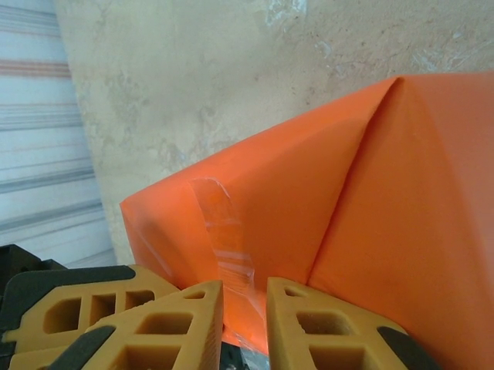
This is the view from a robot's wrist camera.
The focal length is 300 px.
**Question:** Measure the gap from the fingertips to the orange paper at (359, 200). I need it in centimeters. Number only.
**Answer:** 4.7

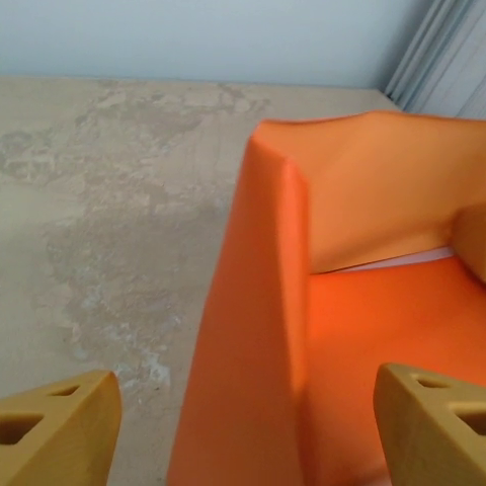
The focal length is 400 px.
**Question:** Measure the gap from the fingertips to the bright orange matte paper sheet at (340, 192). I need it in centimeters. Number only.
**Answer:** 7.8

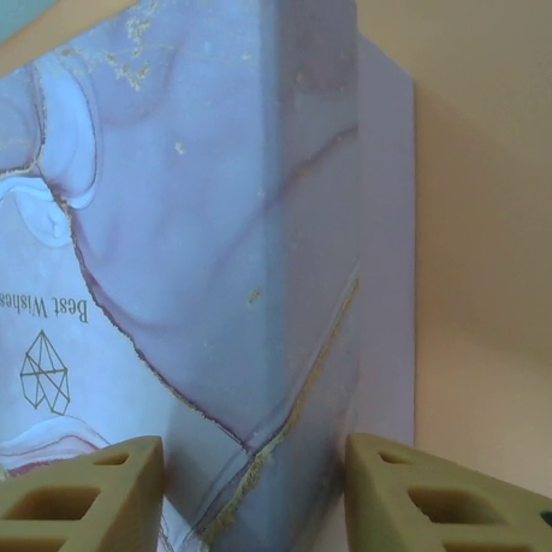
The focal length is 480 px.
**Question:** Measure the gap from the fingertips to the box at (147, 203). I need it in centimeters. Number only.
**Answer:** 5.4

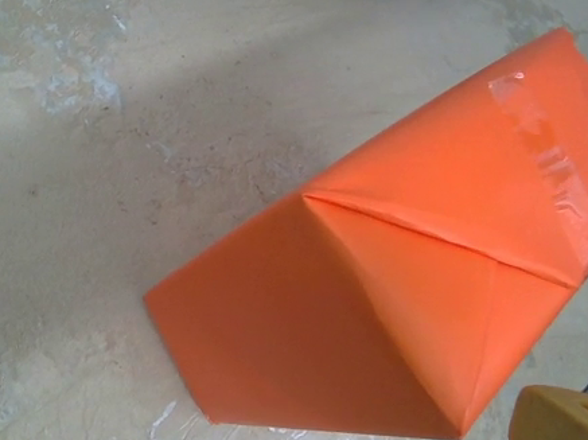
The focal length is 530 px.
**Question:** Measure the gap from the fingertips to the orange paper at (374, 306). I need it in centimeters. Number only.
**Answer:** 4.6

